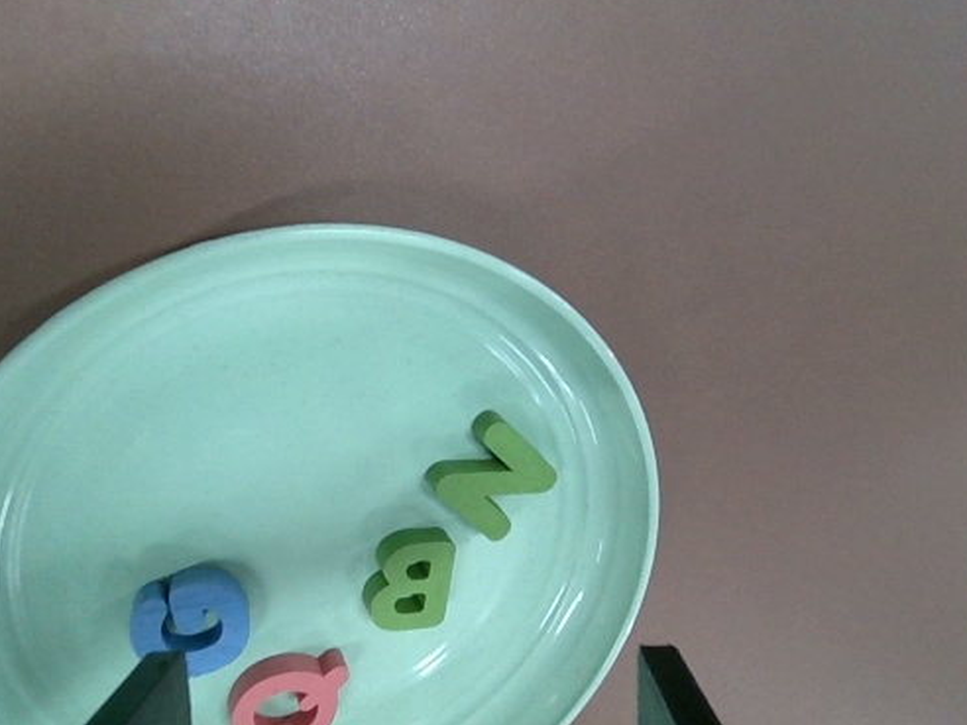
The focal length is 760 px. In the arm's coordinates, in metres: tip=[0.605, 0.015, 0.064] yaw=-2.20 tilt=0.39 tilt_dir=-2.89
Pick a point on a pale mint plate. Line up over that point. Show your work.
Pale mint plate: pixel (225, 421)
Where the gripper would land: (357, 514)
Gap right in the image ≈ -0.033 m
Gap up in the image ≈ 0.035 m
Image right, in the arm's axes = (cos(yaw), sin(yaw)) = (cos(-2.20), sin(-2.20)) = (-0.589, -0.808)
Image up, in the arm's axes = (-sin(yaw), cos(yaw)) = (0.808, -0.589)
Move = gap right × image right + gap up × image up = -0.033 × (-0.589, -0.808) + 0.035 × (0.808, -0.589) = (0.048, 0.006) m
Target = tip + move = (0.605, 0.015) + (0.048, 0.006) = (0.653, 0.021) m
Distance to move = √(0.048² + 0.006²) = 0.048 m
Lined up before moving (within 0.02 m)? 0.048 ≥ 0.02, so no
